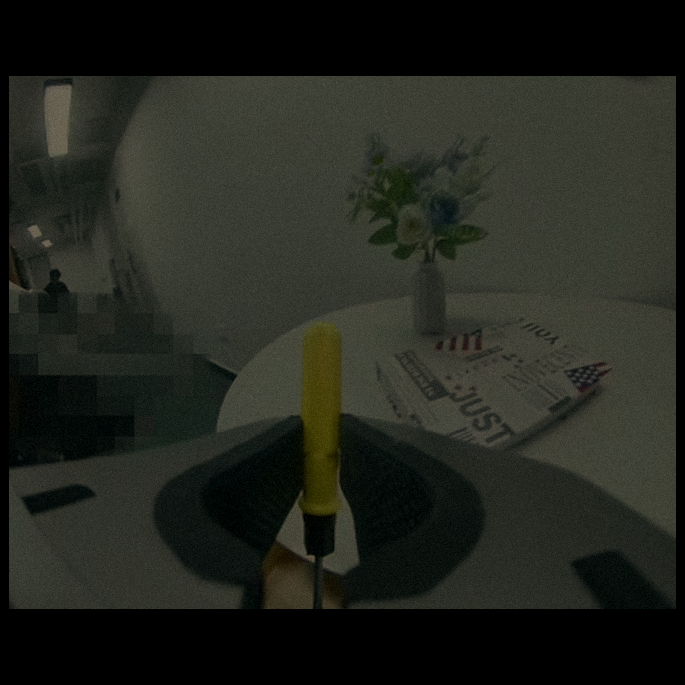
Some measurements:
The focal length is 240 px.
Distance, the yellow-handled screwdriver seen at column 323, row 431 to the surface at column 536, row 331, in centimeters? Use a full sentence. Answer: Between the yellow-handled screwdriver seen at column 323, row 431 and the surface at column 536, row 331, the distance is 35.8 cm.
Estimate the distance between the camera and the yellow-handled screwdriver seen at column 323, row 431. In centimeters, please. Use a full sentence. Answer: The distance from the camera to the yellow-handled screwdriver seen at column 323, row 431 comes out to 11.1 cm.
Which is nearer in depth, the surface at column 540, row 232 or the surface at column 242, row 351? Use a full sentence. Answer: Of the surface at column 540, row 232 and the surface at column 242, row 351, the shallower in depth is the surface at column 540, row 232.
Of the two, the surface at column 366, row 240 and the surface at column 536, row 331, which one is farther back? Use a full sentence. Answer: In terms of distance to the camera, between the surface at column 366, row 240 and the surface at column 536, row 331 the larger belongs to the surface at column 366, row 240.
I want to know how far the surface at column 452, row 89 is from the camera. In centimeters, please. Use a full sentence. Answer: In camera coordinates, the surface at column 452, row 89 has a depth of 34.6 cm.
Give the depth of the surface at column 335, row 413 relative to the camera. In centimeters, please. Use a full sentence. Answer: The surface at column 335, row 413 has a depth from the camera of 11.2 cm.
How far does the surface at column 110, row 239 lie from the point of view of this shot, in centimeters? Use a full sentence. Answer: The surface at column 110, row 239 sits 242.2 cm from the camera.
